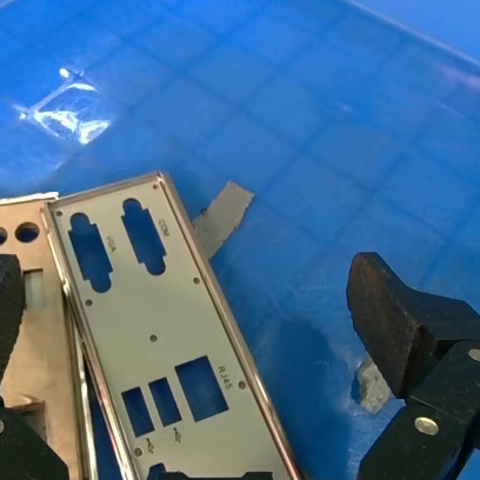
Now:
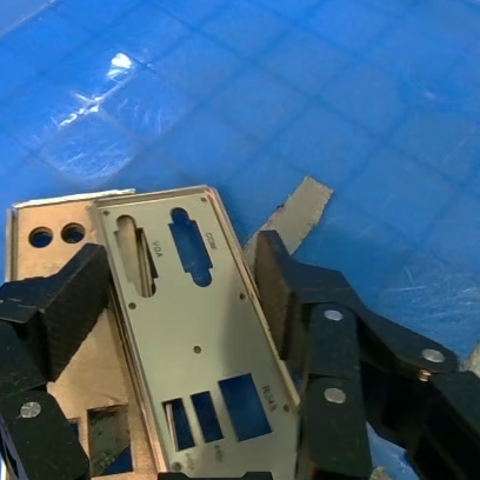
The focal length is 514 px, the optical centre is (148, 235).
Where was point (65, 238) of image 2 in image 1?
out of view
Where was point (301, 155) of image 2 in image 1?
[225, 163]
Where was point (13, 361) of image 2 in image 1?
on the gripper
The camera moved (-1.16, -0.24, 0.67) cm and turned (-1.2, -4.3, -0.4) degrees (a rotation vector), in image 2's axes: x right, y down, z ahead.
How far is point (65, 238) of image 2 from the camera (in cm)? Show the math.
Same point in image 1: out of view, so can't triangulate
Depth by eye ≈ 17.8 cm
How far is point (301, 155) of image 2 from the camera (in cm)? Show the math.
Same point in image 1: (225, 163)
Lens distortion: small
Corrected for the turn = (225, 163) rotated by (1.2, 4.3, 0.4) degrees = (266, 152)
Parallax in x = 266 - 301 = -35 px
Pixels from centre = 266 - 148 = 118 px
Depth = (focal length × move right - pixels from centre × move ahead) / parallax = (514 × (-1.16) - 118 × 0.67) / (-35) = (-596.24 - 79.06) / (-35) = -675.3 / (-35) = 19.3 cm
